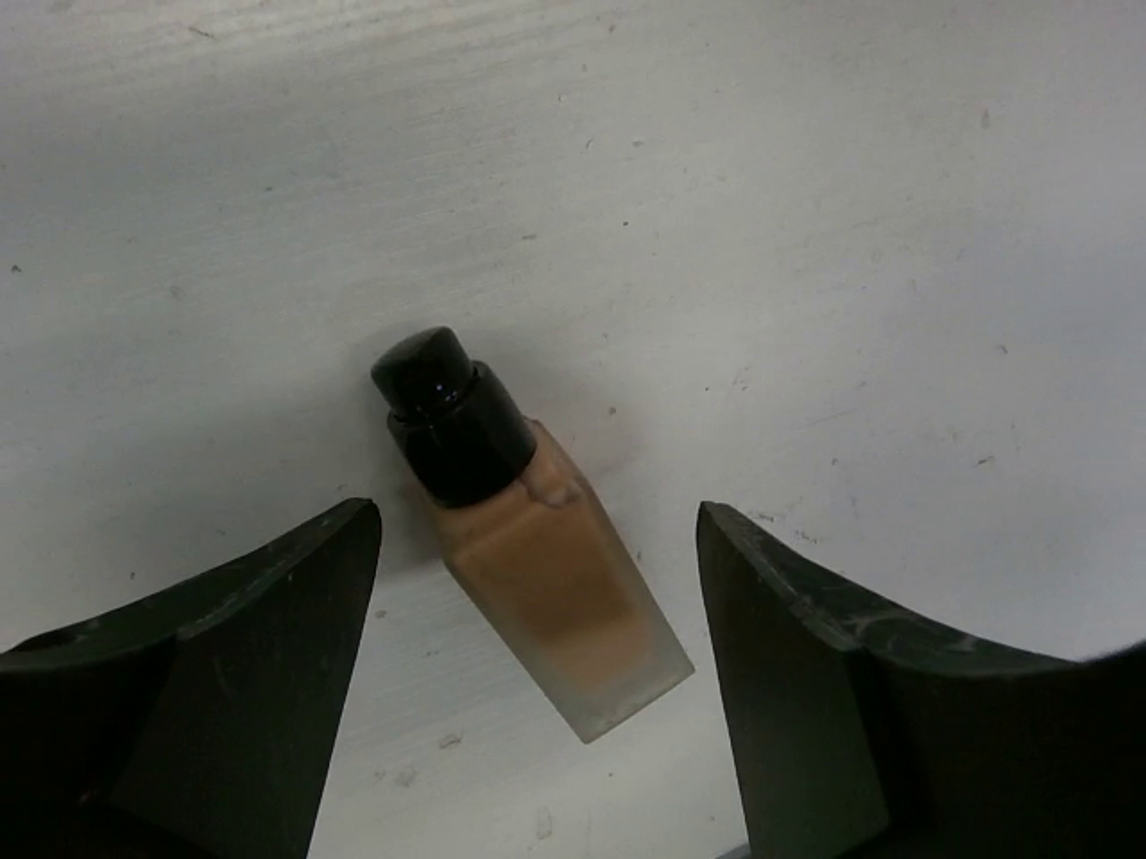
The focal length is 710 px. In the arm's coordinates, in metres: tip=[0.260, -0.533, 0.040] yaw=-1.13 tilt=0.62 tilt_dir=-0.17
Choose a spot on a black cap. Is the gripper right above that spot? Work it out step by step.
Black cap: pixel (437, 407)
Spot straight below the gripper: (534, 515)
Error right in the picture ~ -0.020 m
Error up in the picture ~ 0.030 m
Picture right, in the arm's axes = (cos(yaw), sin(yaw)) = (cos(-1.13), sin(-1.13)) = (0.427, -0.904)
Picture up, in the arm's axes = (-sin(yaw), cos(yaw)) = (0.904, 0.427)
Move = error right * picture right + error up * picture up = -0.020 * (0.427, -0.904) + 0.030 * (0.904, 0.427) = (0.019, 0.031) m
Target = tip + move = (0.260, -0.533) + (0.019, 0.031) = (0.279, -0.502) m
Length of the move = sqrt(0.019**2 + 0.031**2) = 0.036 m
Lined up (within 0.02 m)? 0.036 >= 0.02, so no
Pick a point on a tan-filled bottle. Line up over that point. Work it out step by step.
Tan-filled bottle: pixel (559, 600)
Spot straight below the gripper: (534, 515)
Error right in the picture ~ 0.000 m
Error up in the picture ~ -0.012 m
Picture right, in the arm's axes = (cos(yaw), sin(yaw)) = (cos(-1.13), sin(-1.13)) = (0.427, -0.904)
Picture up, in the arm's axes = (-sin(yaw), cos(yaw)) = (0.904, 0.427)
Move = error right * picture right + error up * picture up = 0.000 * (0.427, -0.904) + (-0.012) * (0.904, 0.427) = (-0.011, -0.005) m
Target = tip + move = (0.260, -0.533) + (-0.011, -0.005) = (0.249, -0.538) m
Length of the move = sqrt((-0.011)**2 + (-0.005)**2) = 0.012 m
Already lined up (within 0.02 m)? 0.012 < 0.02, so yes
